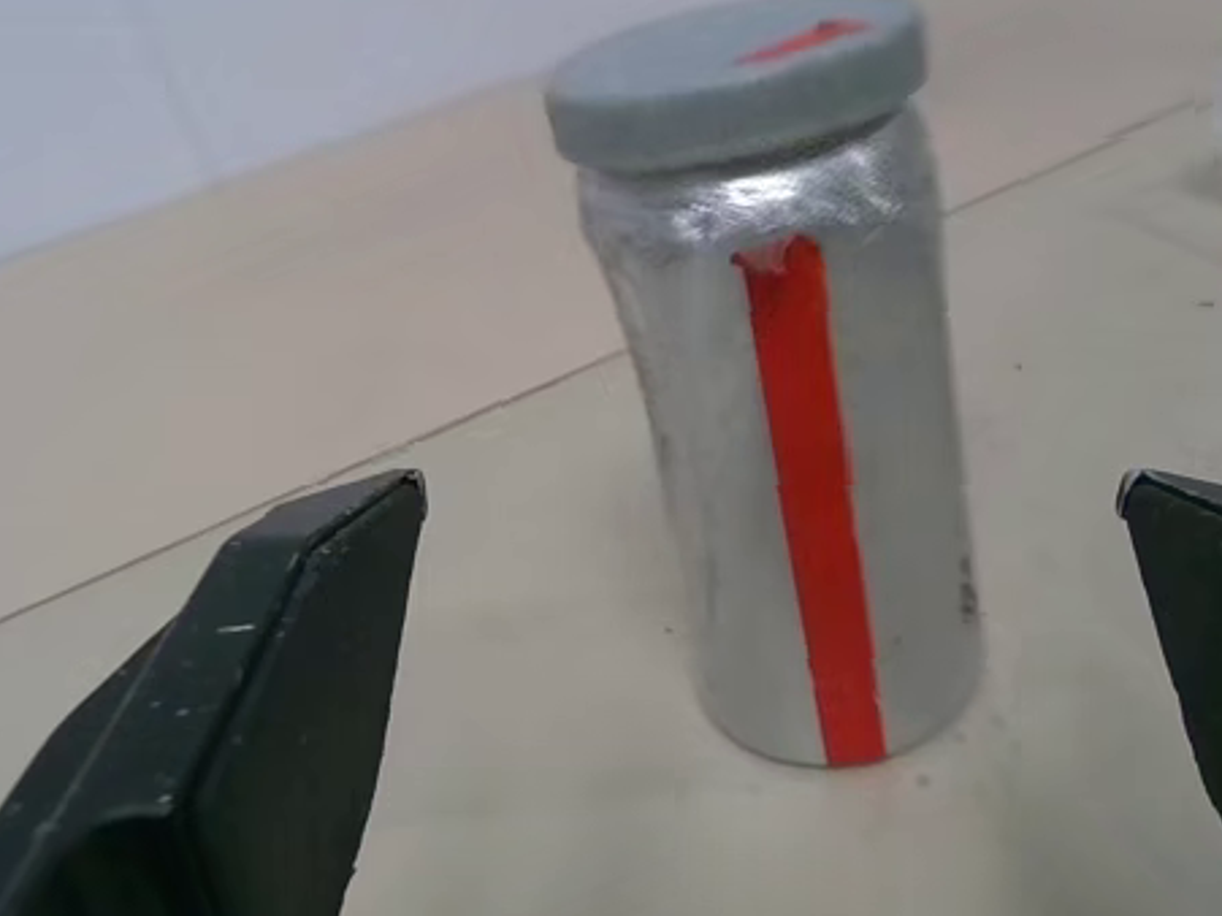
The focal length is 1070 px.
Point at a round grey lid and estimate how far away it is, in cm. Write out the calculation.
Pixel: (749, 77)
Endpoints: (552, 120), (923, 40)
Span in the image = √((923 - 552)² + (120 - 40)²) = 380 px
Actual span ≈ 4.6 cm
Distance from the camera = focal length · actual span / span in the image = 1070 · 4.6 / 380 = 13.0 cm
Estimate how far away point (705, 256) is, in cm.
12.9
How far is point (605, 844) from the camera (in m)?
0.17
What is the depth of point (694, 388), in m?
0.14
